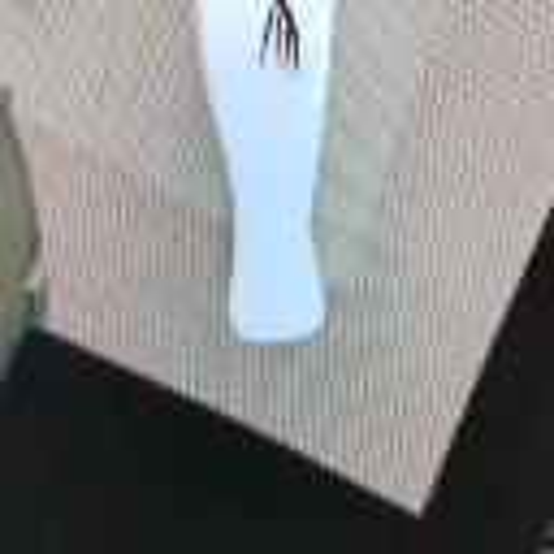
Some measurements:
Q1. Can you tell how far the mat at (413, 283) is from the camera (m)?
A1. Around 0.136m

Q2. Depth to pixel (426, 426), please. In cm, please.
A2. Around 15.0cm

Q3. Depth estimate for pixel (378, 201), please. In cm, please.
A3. Around 12.9cm

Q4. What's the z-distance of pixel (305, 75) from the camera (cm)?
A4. Around 11.2cm

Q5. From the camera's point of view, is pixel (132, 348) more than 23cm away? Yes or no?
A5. No

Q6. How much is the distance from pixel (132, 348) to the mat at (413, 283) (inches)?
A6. Around 2.9in

